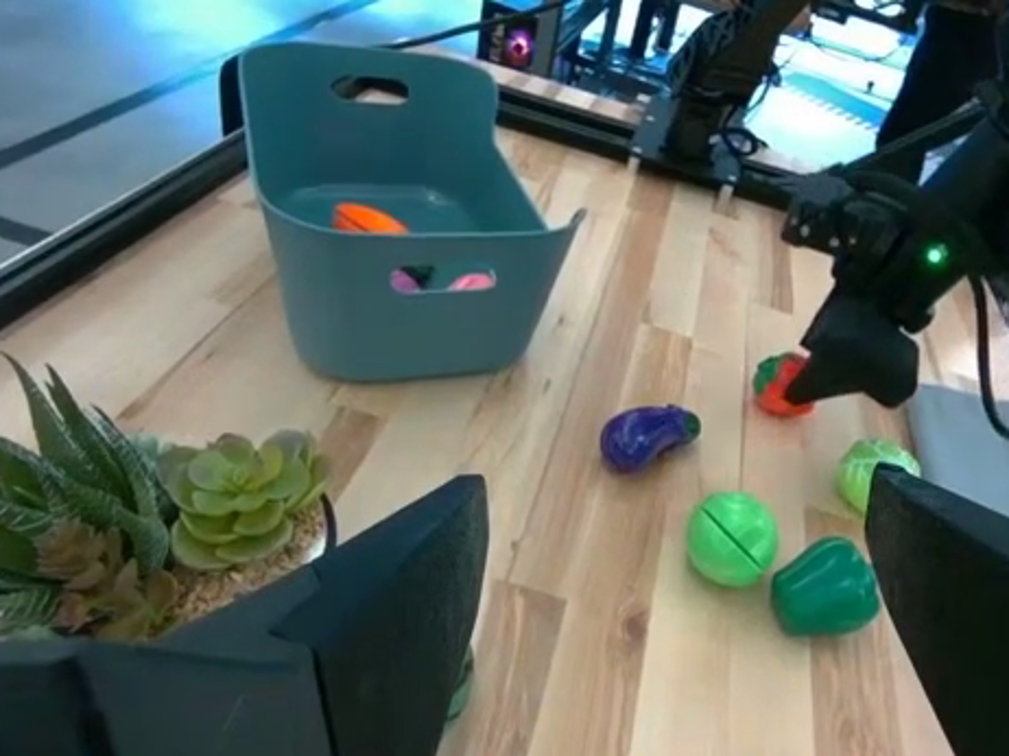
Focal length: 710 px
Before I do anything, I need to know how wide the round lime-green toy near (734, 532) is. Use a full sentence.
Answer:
A grasp on the round lime-green toy near (734, 532) requires a jaw opening of about 4.9 centimeters.
